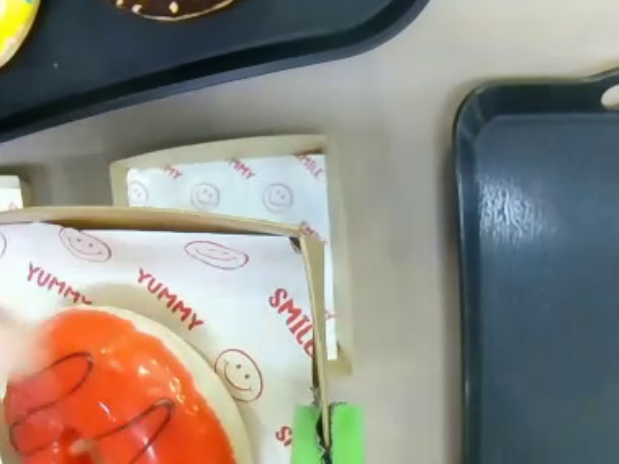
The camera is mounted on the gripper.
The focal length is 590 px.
Question: Quick one: depth of point <415, 202>, in cm? Tell me briefly.
Answer: The depth is 35.8 centimeters.

Question: What is the distance between the camera and the red donut at <120, 423>, in cm? Tell me briefly.
Answer: It's about 12.9 centimeters away.

Question: In three-dimensional space, how far apart are the red donut at <120, 423> and point <43, 72>, in cm? Tell me briefly.
Answer: Roughly 29.4 centimeters.

Question: which is deeper point <33, 446> or point <339, 307>
Tell me briefly.
Answer: That's point <339, 307>.

Question: Which one is less deep in the scene, point <43, 72> or point <117, 420>? Tell me briefly.
Answer: It's point <117, 420>.

Question: What's the z-distance of point <503, 454> from the camera, in cm? Tell me briefly.
Answer: Approximately 37.7 centimeters.

Question: Estimate depth: point <593, 268>. Use cm. Tell me briefly.
Answer: Roughly 35.6 centimeters from the viewpoint.

Question: What distance is there between point <415, 202> and point <33, 446>, in cm? Tell me briefly.
Answer: My estimate is 26.8 centimeters.

